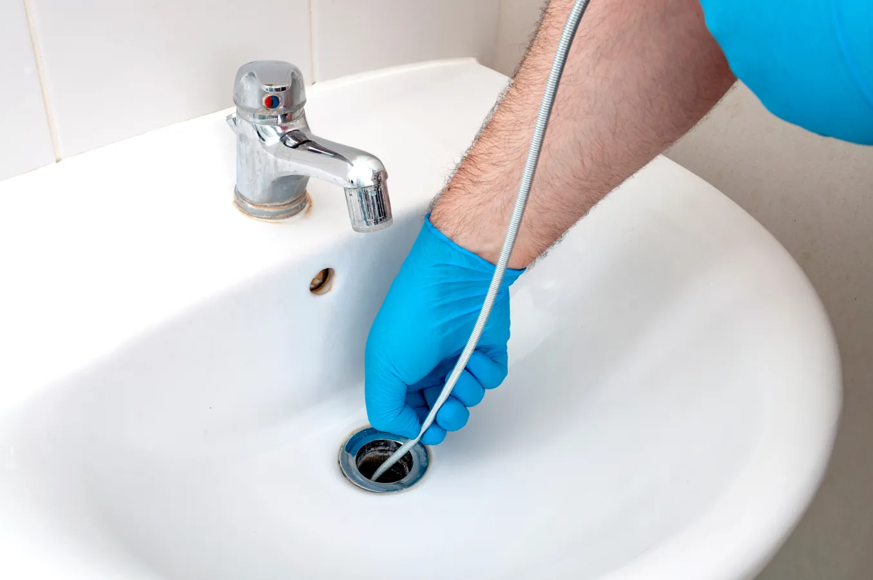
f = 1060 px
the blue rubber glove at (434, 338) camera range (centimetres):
77.4
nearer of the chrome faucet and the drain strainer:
chrome faucet
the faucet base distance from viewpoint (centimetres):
74.8
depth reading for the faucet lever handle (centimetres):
67.8
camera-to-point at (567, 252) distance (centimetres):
85.3
